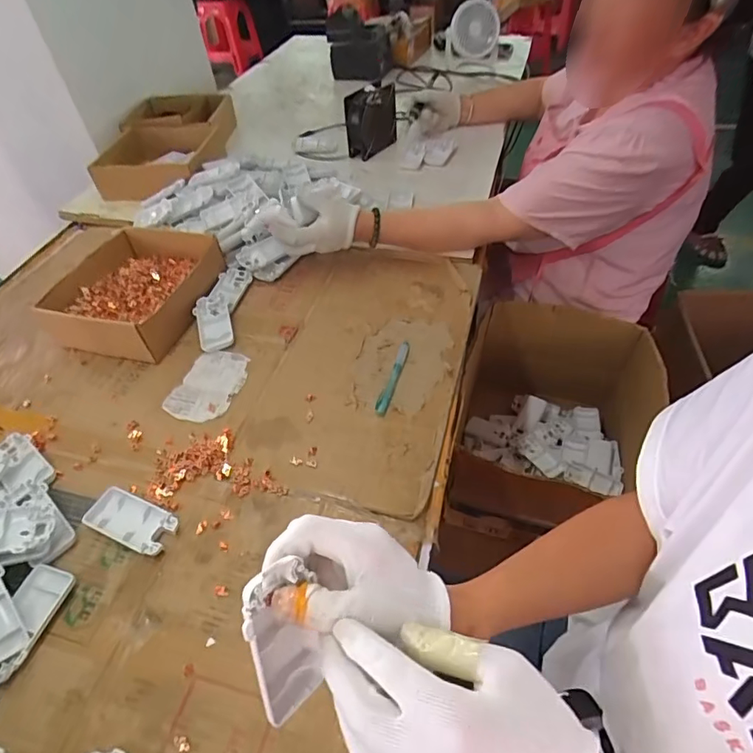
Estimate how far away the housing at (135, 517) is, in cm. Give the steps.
Edge pixels: (88, 510), (163, 549)
Real size across the view ≈ 8.7 cm
Size in pixels = √((163 − 88)² + (549 − 510)²) = 85 px
Focal length ≈ 510 px
Depth = focal length × real size ÷ size in pixels = 510 × 8.7 ÷ 85 = 52.2 cm
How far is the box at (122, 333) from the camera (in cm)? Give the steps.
Edge pixels: (34, 312), (224, 260)
Real size across the view ≈ 29.1 cm
Size in pixels = √((224 − 34)² + (312 − 260)²) = 197 px
Depth = focal length × real size ÷ size in pixels = 510 × 29.1 ÷ 197 = 75.3 cm
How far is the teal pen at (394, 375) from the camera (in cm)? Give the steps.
Edge pixels: (406, 341), (379, 415)
Real size across the view ≈ 10.1 cm
Size in pixels = √((406 − 379)² + (415 − 341)²) = 79 px
Depth = focal length × real size ÷ size in pixels = 510 × 10.1 ÷ 79 = 65.2 cm
